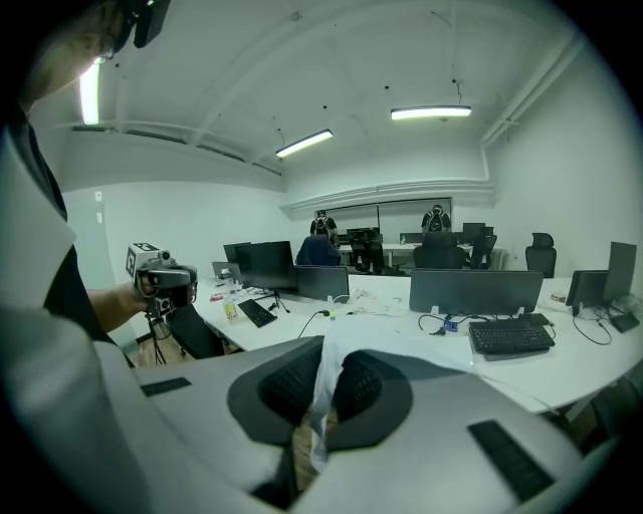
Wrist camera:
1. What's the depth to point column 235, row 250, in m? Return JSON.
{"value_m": 1.196}
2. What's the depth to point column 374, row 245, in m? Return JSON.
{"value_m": 2.279}
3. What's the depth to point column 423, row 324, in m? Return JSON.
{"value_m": 0.667}
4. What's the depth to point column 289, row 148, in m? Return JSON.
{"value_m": 2.399}
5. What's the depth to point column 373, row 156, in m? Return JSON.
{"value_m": 3.052}
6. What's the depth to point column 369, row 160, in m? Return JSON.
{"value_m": 3.117}
